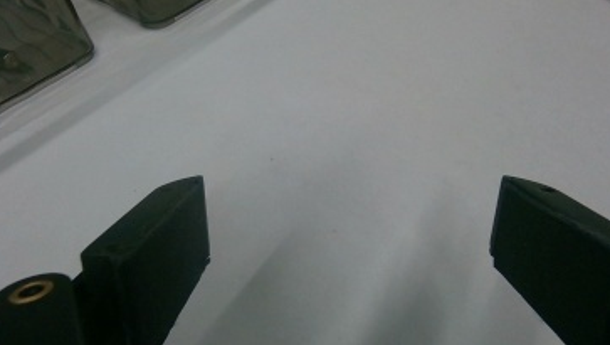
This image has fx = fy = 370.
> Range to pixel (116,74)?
0.179 m
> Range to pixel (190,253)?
0.087 m
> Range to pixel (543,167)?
0.151 m
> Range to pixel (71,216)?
0.135 m
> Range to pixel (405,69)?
0.185 m
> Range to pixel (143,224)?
0.073 m
